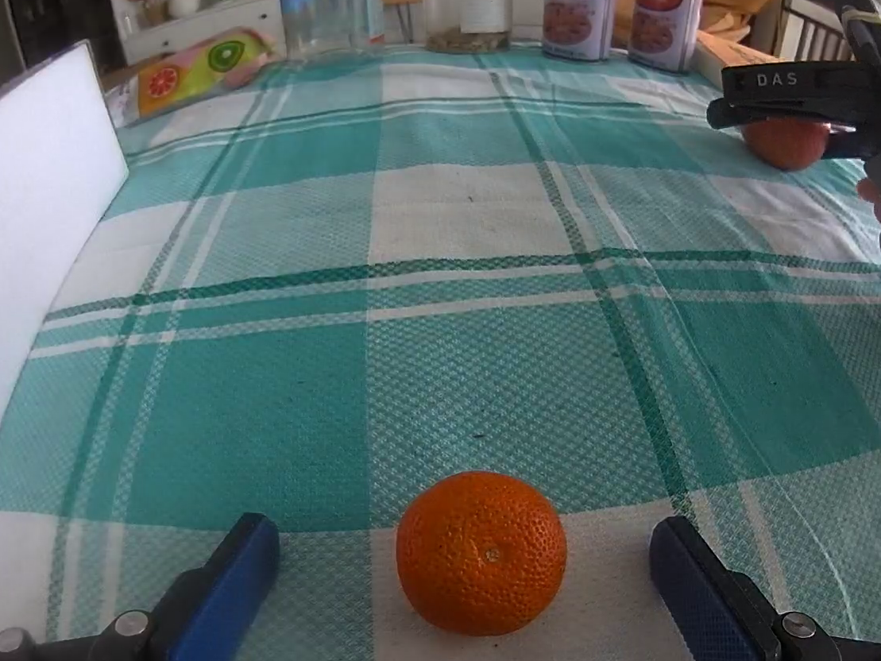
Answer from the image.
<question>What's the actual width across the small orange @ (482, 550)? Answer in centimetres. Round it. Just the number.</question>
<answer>3</answer>
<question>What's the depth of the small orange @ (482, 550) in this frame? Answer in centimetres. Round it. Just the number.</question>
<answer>9</answer>
